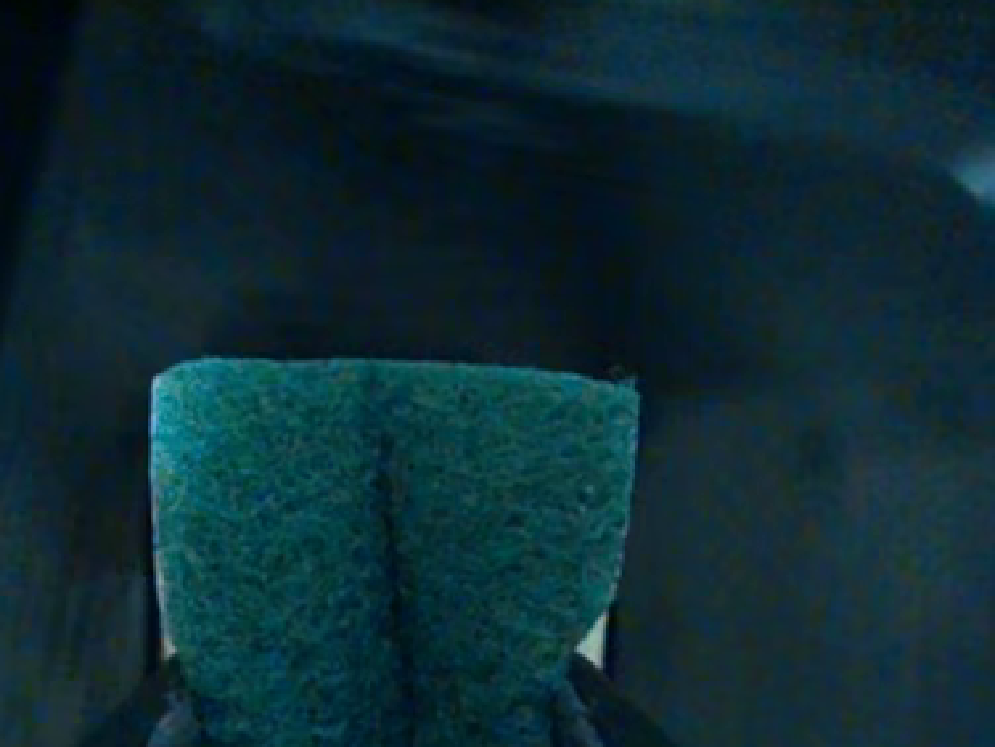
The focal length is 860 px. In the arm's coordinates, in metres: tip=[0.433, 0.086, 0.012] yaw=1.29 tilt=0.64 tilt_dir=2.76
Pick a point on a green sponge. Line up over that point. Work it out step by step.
Green sponge: at (385, 541)
Where the gripper would land: (368, 700)
Error right in the picture ≈ 0.000 m
Error up in the picture ≈ 0.017 m
Picture right, in the arm's axes = (cos(yaw), sin(yaw)) = (cos(1.29), sin(1.29)) = (0.277, 0.961)
Picture up, in the arm's axes = (-sin(yaw), cos(yaw)) = (-0.961, 0.277)
Move = error right · picture right + error up · picture up = 0.000 · (0.277, 0.961) + 0.017 · (-0.961, 0.277) = (-0.016, 0.005) m
Target = tip + move = (0.433, 0.086) + (-0.016, 0.005) = (0.417, 0.091) m
Distance to move = √((-0.016)² + 0.005²) = 0.017 m
Lined up before the move (within 0.02 m)? 0.017 < 0.02, so yes
